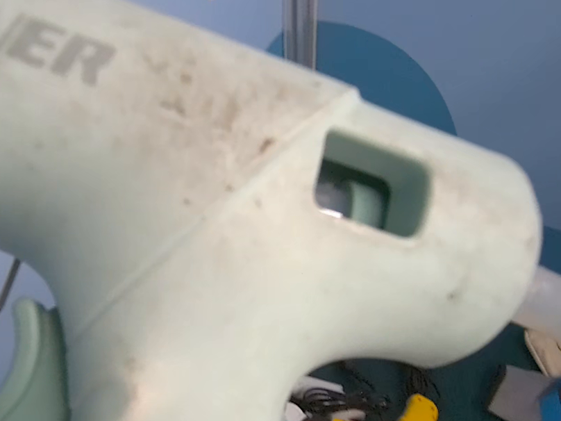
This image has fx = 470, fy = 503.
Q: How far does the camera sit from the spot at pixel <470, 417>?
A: 22.3 inches
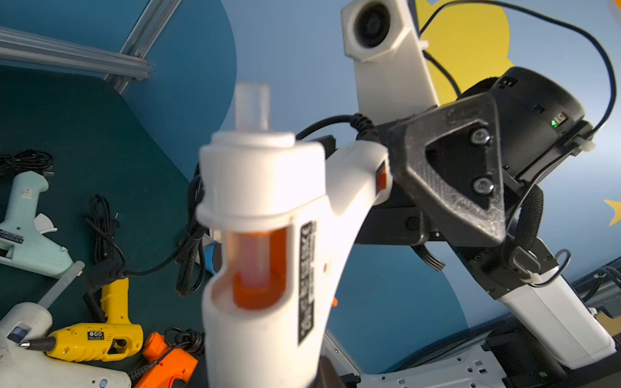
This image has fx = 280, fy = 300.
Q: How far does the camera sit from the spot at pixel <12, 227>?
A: 11.0 inches
